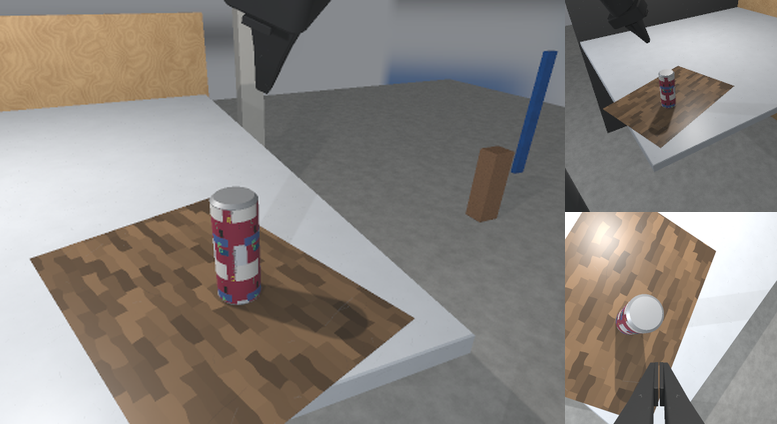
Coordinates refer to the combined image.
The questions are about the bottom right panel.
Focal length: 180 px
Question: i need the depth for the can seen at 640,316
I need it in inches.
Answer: 9.3 in

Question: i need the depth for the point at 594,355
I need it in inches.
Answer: 13.0 in

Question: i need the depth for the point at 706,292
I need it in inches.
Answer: 17.4 in

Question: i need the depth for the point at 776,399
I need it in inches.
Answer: 61.6 in

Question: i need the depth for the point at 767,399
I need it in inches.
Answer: 60.1 in

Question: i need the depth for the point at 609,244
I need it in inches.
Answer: 14.3 in

